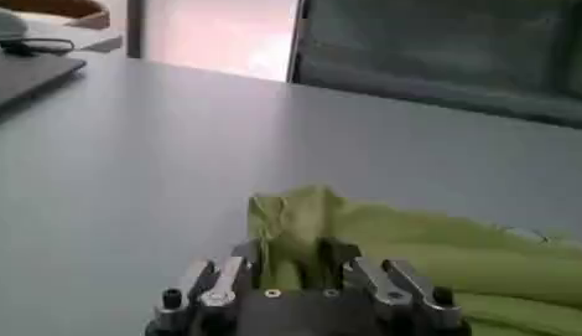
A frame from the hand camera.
Comparing the surface at (380,145) with the surface at (190,138), the object at greater depth is the surface at (380,145).
As far as I can tell, the surface at (311,129) is forty-five centimetres from the camera.
Along the camera's viewing axis, the surface at (520,169) is forty-four centimetres out.
Ranking the surface at (13,20) and the surface at (370,42) by depth, the farther comes out as the surface at (370,42).
The direct distance between the surface at (370,42) and the surface at (380,145) works out to one hundred sixteen centimetres.
The z-distance from the camera to the surface at (424,154) is forty-three centimetres.
